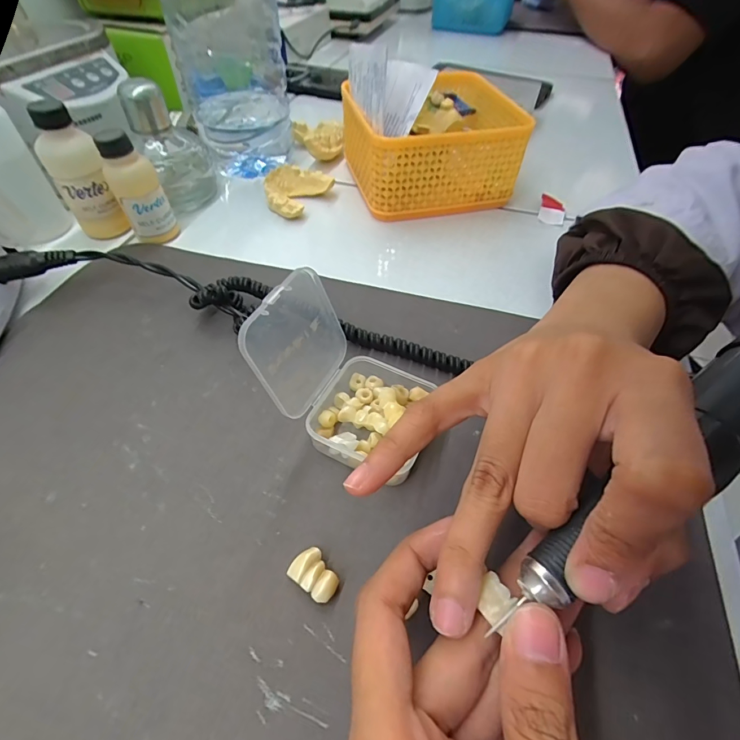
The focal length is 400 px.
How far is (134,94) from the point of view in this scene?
290 mm

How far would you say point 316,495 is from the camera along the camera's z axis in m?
0.185

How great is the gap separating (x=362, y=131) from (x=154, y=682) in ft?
1.138

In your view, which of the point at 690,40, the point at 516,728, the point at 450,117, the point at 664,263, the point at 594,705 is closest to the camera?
the point at 516,728

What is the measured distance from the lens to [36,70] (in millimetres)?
301

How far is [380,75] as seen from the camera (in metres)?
0.279

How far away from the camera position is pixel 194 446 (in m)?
0.201

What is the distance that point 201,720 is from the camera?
0.133 meters

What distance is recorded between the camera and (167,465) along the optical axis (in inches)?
7.64

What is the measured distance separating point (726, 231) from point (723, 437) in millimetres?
172

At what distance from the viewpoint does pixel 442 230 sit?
13.07 inches

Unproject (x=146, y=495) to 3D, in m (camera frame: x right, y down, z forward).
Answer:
(-0.104, 0.059, 0.184)

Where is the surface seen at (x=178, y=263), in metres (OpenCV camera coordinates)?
(-0.142, -0.078, 0.296)

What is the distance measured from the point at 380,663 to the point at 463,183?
0.325 meters

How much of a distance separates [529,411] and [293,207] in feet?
0.881

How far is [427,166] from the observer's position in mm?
306

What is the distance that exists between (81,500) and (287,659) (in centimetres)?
11.7

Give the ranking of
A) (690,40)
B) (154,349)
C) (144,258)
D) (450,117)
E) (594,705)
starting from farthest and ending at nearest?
(690,40) > (450,117) > (144,258) > (154,349) > (594,705)

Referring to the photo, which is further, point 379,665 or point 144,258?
point 144,258

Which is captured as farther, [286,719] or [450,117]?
[450,117]

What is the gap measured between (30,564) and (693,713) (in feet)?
0.839

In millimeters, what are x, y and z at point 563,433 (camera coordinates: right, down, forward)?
(59, 20, 122)
